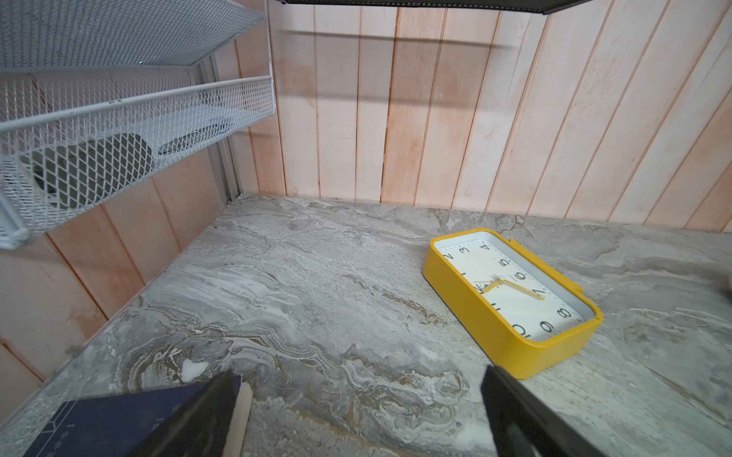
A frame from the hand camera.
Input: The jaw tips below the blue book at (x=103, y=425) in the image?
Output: Nope
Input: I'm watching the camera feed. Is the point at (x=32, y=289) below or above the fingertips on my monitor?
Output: Above
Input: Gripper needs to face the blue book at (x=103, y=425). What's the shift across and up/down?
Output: 6.8 inches left; 3.8 inches down
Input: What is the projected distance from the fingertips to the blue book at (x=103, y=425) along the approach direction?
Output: 1.4 inches
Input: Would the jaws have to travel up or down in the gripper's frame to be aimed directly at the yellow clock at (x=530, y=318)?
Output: Down
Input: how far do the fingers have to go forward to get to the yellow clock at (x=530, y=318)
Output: 4.2 inches
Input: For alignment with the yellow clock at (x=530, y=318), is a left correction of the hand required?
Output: Nope
